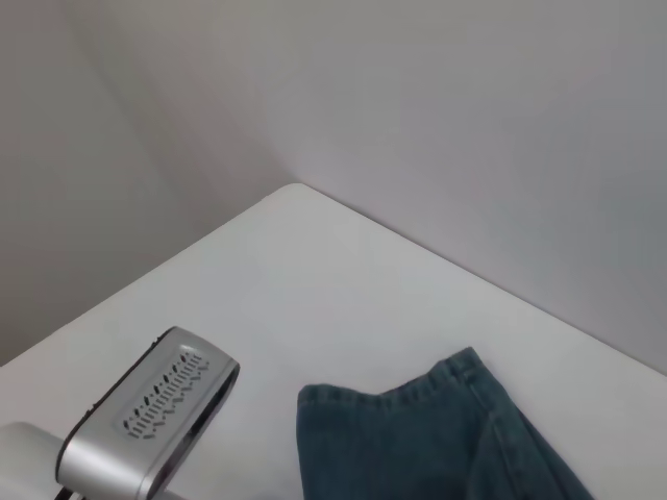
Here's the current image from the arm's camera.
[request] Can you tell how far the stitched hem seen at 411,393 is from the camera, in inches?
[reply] 21 inches
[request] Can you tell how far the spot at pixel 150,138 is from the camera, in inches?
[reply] 58 inches
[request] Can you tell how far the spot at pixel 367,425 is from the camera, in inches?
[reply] 21 inches
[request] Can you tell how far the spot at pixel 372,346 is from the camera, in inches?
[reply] 24 inches
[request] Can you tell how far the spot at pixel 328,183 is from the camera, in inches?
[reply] 32 inches
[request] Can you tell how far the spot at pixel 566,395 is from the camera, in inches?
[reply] 20 inches
